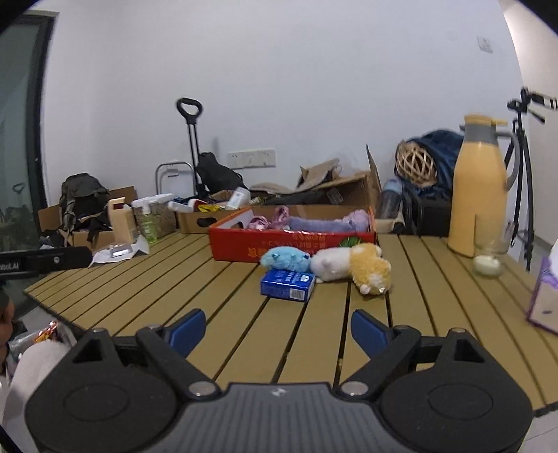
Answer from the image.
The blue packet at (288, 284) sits 0.372 metres from the camera.
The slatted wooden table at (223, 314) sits 0.347 metres from the camera.
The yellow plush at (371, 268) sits 0.349 metres from the camera.
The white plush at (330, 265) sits 0.396 metres from the camera.
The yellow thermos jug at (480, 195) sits 0.401 metres from the camera.
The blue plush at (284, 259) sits 0.405 metres from the camera.
